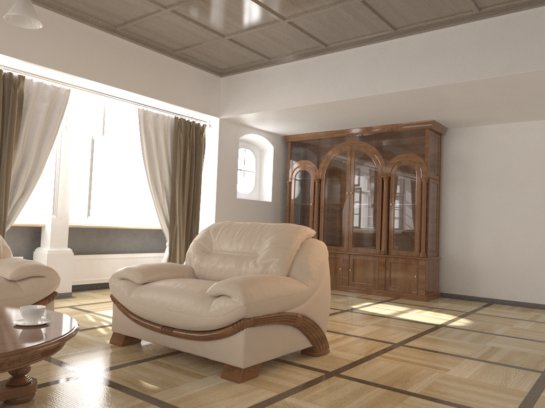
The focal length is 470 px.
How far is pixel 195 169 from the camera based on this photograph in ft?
20.3

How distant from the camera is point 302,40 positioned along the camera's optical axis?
5125 millimetres

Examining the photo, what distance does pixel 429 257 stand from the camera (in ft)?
19.8

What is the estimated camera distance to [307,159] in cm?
718

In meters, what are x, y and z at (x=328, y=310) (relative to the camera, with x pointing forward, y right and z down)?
(3.33, 0.39, 0.75)

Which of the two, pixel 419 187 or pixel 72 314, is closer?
pixel 72 314

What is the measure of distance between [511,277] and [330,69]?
3.41 m

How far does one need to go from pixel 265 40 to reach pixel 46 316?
3.84 metres

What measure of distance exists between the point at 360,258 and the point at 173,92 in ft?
10.8

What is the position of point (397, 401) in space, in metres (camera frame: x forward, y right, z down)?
(2.41, 0.64, 1.01)

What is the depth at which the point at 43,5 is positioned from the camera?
4.40 meters

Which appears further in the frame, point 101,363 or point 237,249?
point 237,249

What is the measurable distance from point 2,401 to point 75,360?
28.0 inches

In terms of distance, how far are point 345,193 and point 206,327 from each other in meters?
4.34

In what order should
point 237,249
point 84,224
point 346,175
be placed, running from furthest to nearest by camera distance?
point 346,175 → point 84,224 → point 237,249

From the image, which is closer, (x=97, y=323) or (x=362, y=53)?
(x=97, y=323)

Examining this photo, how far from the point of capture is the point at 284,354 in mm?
2913

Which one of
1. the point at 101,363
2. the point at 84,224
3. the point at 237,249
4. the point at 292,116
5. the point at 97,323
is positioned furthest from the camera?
the point at 292,116

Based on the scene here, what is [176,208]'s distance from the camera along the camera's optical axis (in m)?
5.88

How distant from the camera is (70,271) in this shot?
519 centimetres

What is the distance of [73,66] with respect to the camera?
470 cm

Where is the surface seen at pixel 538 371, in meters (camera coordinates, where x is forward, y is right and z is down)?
(3.06, 1.73, 1.09)

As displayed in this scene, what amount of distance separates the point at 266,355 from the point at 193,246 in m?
1.20
